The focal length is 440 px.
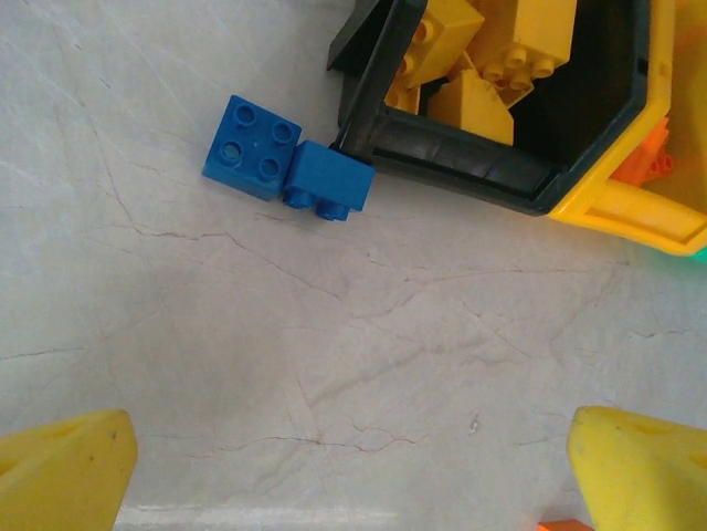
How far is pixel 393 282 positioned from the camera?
8.62 inches

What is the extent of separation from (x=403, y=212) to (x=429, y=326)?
0.061 m

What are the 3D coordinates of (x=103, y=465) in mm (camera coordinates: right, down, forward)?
(-47, 38, 82)

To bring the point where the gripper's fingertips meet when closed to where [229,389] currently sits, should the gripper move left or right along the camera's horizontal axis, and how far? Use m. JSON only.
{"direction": "left", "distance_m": 0.051}

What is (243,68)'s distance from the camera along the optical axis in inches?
7.66

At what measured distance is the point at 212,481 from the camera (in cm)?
18.0

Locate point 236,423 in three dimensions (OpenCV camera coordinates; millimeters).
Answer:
(-47, 67, 185)

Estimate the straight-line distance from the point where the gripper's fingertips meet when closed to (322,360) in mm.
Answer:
110

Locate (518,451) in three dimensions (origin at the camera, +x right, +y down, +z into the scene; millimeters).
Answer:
(98, 105, 245)

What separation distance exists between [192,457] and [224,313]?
60 millimetres

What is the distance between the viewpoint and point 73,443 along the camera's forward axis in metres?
0.074

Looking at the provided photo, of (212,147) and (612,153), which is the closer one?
(212,147)

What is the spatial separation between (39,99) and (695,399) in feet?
1.410

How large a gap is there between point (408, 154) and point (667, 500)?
150mm

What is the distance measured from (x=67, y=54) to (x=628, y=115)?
23.1 centimetres

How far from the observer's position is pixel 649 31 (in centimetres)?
18.4

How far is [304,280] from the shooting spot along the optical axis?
0.659ft

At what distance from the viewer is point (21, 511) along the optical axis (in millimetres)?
63

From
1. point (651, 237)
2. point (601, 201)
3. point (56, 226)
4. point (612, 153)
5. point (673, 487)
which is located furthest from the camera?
point (651, 237)

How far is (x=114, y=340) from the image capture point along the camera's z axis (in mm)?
169

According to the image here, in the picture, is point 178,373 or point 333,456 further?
point 333,456

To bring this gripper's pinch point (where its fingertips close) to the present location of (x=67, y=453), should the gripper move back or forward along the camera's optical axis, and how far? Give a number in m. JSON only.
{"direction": "back", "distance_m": 0.021}

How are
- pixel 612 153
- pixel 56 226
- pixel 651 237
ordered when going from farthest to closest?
pixel 651 237
pixel 612 153
pixel 56 226

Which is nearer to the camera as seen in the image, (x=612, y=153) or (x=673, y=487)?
(x=673, y=487)

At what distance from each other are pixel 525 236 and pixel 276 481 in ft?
0.618

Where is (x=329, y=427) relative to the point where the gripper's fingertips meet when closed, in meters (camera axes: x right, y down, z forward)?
(-0.009, 0.040, 0.109)

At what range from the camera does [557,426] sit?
0.258 m
